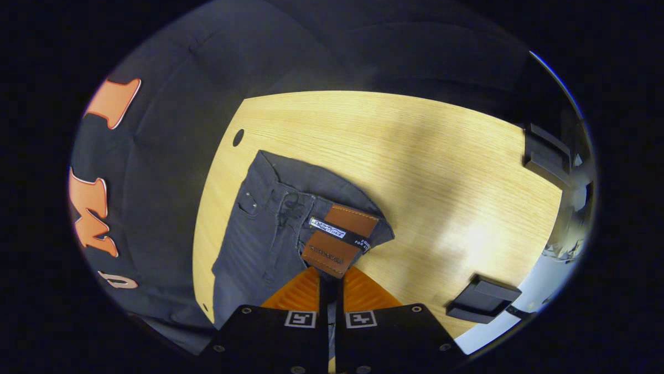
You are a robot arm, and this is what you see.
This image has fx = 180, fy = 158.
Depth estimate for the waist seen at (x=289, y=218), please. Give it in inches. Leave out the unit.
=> 9.2
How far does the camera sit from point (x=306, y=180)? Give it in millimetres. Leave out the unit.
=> 244
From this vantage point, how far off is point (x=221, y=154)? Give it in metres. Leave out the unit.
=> 0.466
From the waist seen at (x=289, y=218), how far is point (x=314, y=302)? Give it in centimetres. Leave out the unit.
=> 16.1
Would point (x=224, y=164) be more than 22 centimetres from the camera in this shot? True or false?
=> True.
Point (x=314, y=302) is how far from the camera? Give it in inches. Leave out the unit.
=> 3.2
